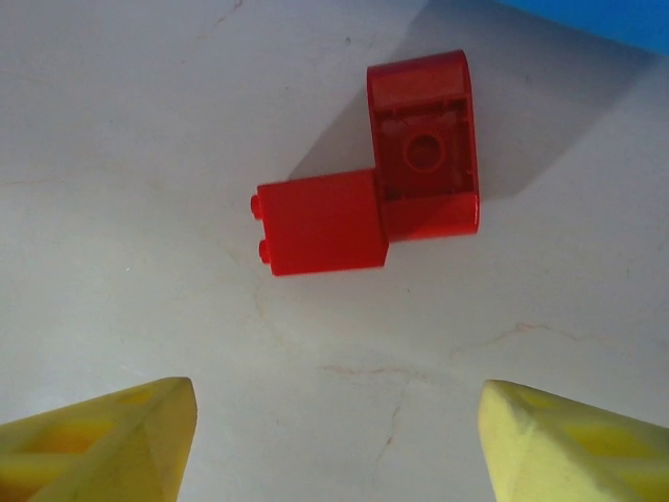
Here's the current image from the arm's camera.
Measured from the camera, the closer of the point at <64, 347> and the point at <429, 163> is the point at <429, 163>.
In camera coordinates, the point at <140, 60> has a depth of six inches.
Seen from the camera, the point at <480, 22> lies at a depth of five inches.
